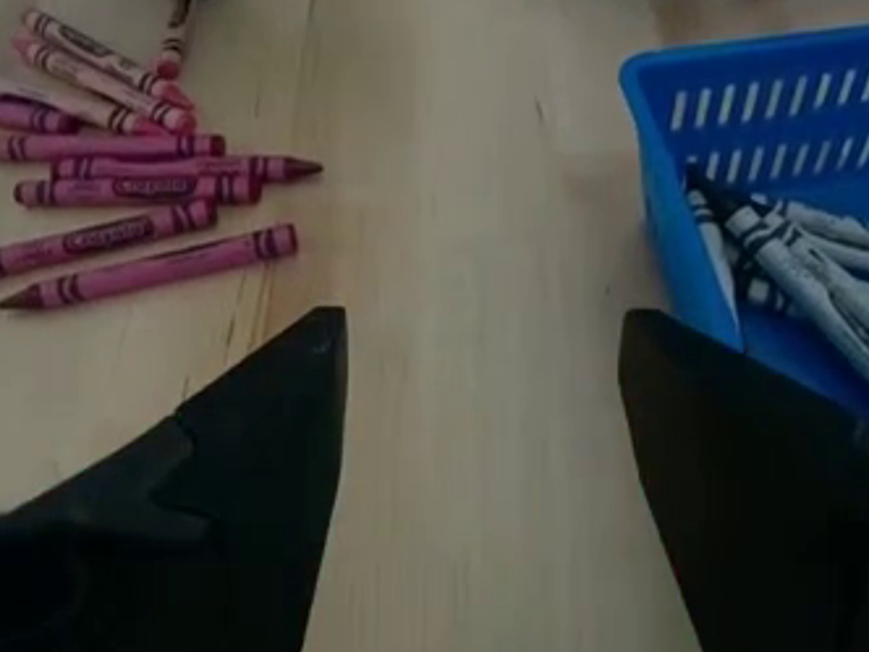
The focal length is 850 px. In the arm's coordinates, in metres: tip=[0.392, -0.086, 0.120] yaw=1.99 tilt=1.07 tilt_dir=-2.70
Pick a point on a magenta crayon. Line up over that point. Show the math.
Magenta crayon: pixel (270, 244)
Where the gripper would land: (482, 620)
Error right in the image ≈ -0.060 m
Error up in the image ≈ 0.107 m
Image right, in the arm's axes = (cos(yaw), sin(yaw)) = (cos(1.99), sin(1.99)) = (-0.407, 0.913)
Image up, in the arm's axes = (-sin(yaw), cos(yaw)) = (-0.913, -0.407)
Move = error right × image right + error up × image up = -0.060 × (-0.407, 0.913) + 0.107 × (-0.913, -0.407) = (-0.073, -0.098) m
Goal = tip + move = (0.392, -0.086) + (-0.073, -0.098) = (0.319, -0.184) m
Length of the move = √((-0.073)² + (-0.098)²) = 0.122 m
Lined up already (within 0.02 m)? 0.122 ≥ 0.02, so no
